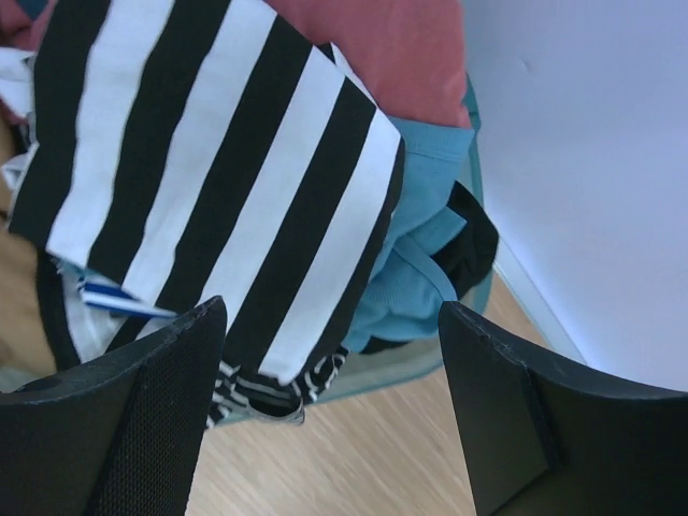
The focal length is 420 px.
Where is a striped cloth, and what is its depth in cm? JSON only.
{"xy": [209, 160], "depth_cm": 18.5}
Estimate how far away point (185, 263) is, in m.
0.19
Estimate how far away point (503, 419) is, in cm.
9.2
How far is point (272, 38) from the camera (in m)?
0.19
